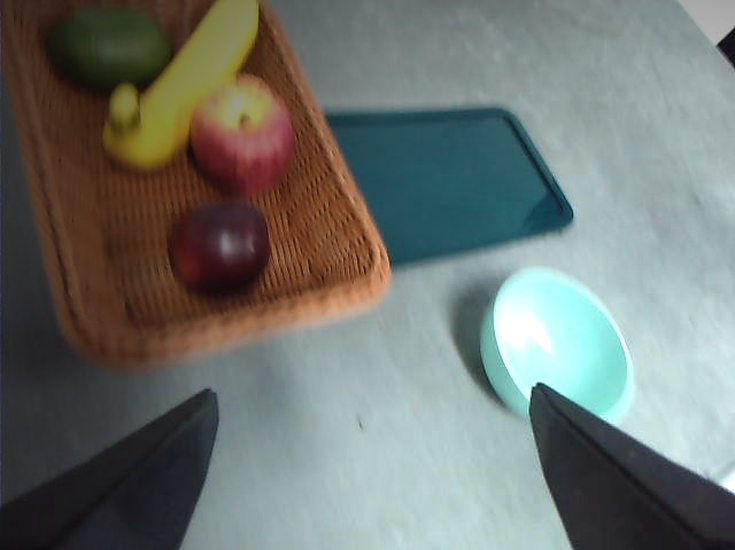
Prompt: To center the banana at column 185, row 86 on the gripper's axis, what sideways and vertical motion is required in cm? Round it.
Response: left 14 centimeters and up 7 centimeters

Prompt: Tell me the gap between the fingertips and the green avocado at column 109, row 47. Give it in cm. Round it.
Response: 36 centimeters

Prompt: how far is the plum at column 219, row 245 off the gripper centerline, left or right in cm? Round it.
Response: left 10 centimeters

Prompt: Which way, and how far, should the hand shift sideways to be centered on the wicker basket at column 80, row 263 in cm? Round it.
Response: left 16 centimeters

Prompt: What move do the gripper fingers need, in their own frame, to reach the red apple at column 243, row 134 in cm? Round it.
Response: left 9 centimeters, up 4 centimeters and forward 26 centimeters

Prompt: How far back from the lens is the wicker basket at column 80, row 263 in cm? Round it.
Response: 29 centimeters

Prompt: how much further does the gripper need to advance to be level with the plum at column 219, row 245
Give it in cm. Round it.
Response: 20 centimeters

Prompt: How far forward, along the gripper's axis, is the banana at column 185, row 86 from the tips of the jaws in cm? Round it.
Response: 29 centimeters

